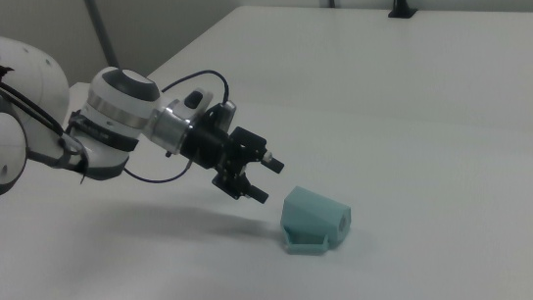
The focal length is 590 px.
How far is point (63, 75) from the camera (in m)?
0.740
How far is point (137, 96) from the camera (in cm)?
92.6
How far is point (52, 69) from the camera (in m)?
0.720
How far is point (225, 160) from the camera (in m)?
1.023
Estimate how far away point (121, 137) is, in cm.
93.3
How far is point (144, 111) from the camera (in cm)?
94.0
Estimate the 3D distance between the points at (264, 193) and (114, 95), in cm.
31.8
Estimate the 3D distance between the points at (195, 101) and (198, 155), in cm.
9.2
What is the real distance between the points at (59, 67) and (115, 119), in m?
0.188
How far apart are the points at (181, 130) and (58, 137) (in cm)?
24.5
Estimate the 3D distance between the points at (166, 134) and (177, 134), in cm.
2.1
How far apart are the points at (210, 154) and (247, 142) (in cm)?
7.2
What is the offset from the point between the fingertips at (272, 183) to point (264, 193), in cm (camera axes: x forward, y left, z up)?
3.4, 1.8, -2.0
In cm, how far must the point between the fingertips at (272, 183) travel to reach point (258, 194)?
4.6
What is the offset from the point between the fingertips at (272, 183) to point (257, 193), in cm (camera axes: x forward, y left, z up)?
2.9, 3.0, -1.9
